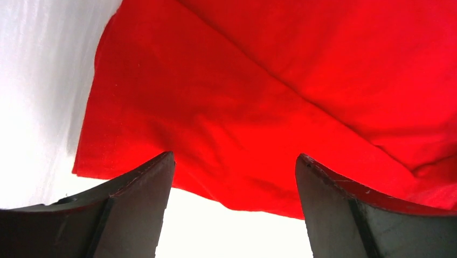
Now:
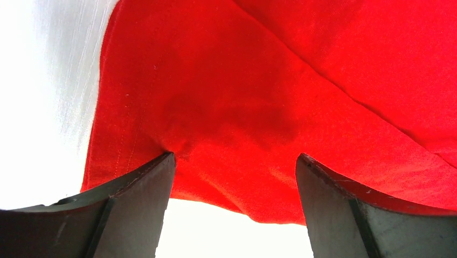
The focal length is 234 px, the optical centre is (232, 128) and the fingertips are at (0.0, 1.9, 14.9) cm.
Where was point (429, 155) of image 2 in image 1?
[373, 148]
